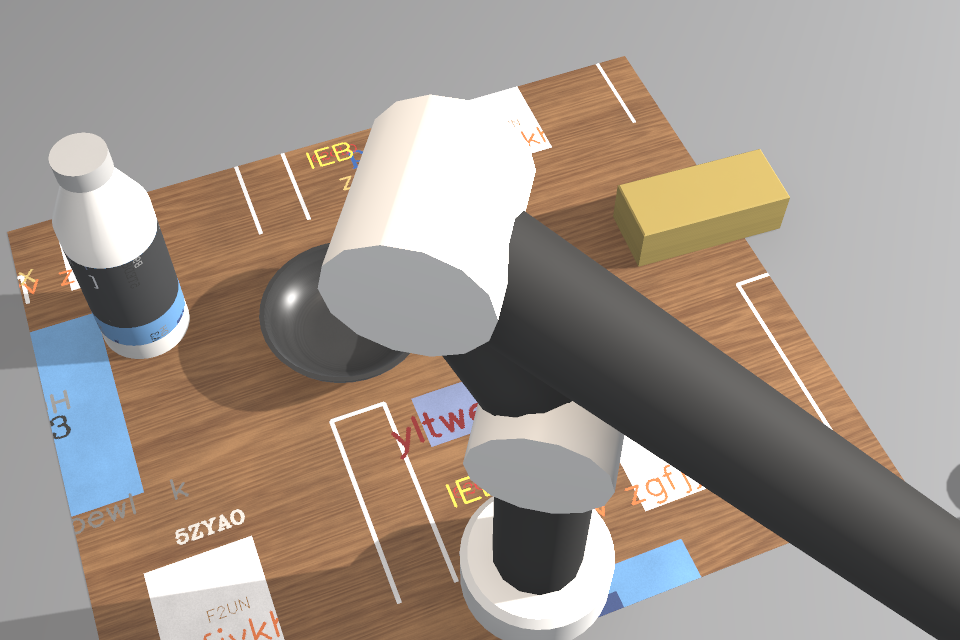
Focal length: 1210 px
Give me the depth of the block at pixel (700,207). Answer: 0.761 m
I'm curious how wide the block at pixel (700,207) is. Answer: 0.053 m
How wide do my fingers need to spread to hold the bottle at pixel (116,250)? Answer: 0.052 m
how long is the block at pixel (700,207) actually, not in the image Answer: 0.107 m
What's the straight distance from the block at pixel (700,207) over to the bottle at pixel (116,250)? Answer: 0.354 m
